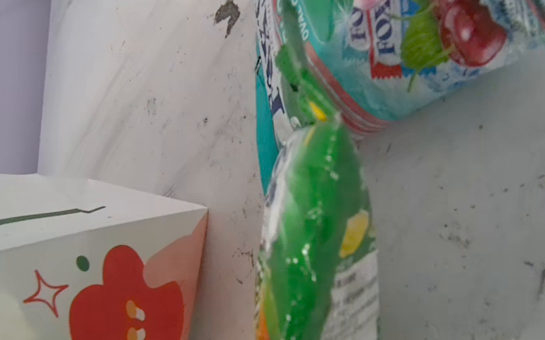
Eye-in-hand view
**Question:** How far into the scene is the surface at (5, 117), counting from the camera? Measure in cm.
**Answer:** Approximately 70.2 cm.

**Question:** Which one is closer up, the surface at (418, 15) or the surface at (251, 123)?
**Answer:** The surface at (418, 15).

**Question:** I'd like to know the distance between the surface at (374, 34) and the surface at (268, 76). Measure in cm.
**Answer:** Approximately 7.5 cm.

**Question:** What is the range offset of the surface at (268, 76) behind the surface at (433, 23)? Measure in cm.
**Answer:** Approximately 7.8 cm.

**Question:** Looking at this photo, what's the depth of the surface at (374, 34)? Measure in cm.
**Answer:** Approximately 16.4 cm.

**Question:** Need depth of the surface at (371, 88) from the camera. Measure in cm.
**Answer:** Approximately 17.2 cm.

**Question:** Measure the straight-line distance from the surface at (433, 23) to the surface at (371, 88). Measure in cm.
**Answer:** Approximately 3.3 cm.

